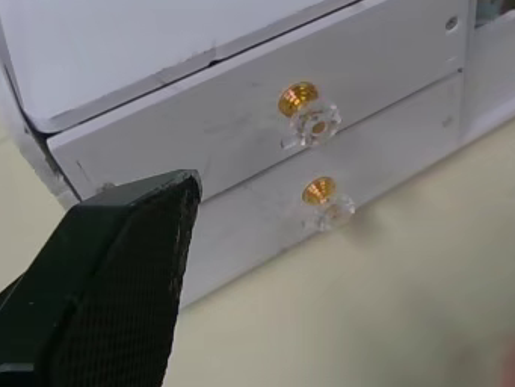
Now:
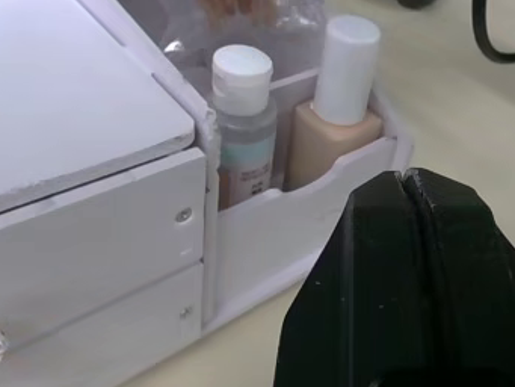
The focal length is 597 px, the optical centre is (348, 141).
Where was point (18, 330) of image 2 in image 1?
[335, 119]
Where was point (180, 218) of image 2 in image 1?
[449, 26]
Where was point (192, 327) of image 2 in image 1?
[452, 137]
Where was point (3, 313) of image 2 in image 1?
[327, 102]
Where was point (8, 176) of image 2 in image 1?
out of view
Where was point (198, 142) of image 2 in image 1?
out of view
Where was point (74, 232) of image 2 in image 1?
[376, 32]
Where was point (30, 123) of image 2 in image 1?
out of view
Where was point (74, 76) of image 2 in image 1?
out of view
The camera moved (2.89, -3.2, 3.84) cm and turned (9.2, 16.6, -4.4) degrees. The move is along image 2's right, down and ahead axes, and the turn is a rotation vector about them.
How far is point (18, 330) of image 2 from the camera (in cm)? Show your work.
Same point in image 1: (335, 119)
Lens distortion: small
Without the rotation = (335, 119) rotated by (-9.2, -16.6, 4.4) degrees = (153, 209)
Disparity in x = 153 − 18 = 135 px
Pixels from centre = 153 − 348 = -195 px
Depth = (focal length × move right − pixels from centre × move ahead) / disparity = (597 × 2.89 − (-195) × 3.84) / 135 = (1725.33 − (-748.8)) / 135 = 2474.13 / 135 = 18.3 cm
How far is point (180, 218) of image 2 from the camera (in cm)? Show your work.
Same point in image 1: (449, 26)
Lens distortion: small
Without the rotation = (449, 26) rotated by (-9.2, -16.6, 4.4) degrees = (279, 126)
Disparity in x = 279 − 180 = 99 px
Pixels from centre = 279 − 348 = -69 px
Depth = (focal length × move right − pixels from centre × move ahead) / disparity = (597 × 2.89 − (-69) × 3.84) / 99 = (1725.33 − (-264.96)) / 99 = 1990.29 / 99 = 20.1 cm
